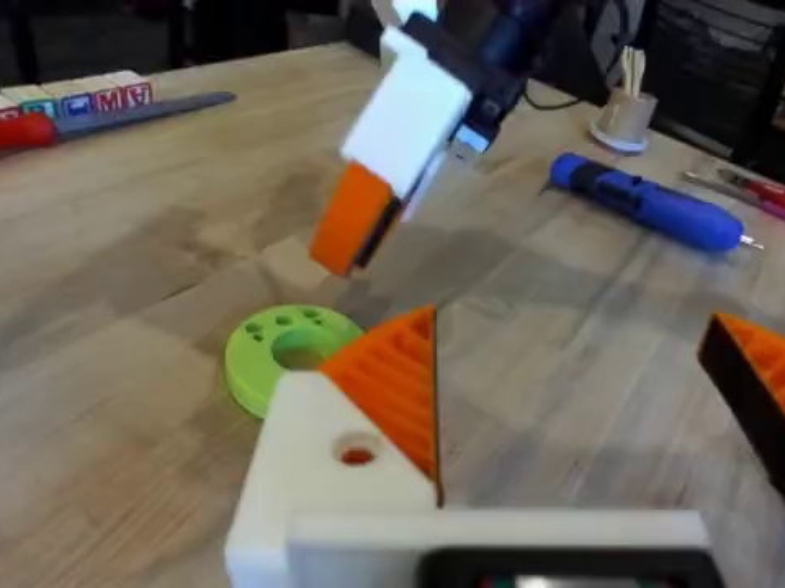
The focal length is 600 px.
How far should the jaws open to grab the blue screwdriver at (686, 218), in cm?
4.3 cm
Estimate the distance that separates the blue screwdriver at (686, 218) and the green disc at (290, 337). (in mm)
430 mm
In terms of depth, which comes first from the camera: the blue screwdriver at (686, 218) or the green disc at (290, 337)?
the green disc
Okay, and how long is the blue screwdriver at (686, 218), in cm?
24.9 cm
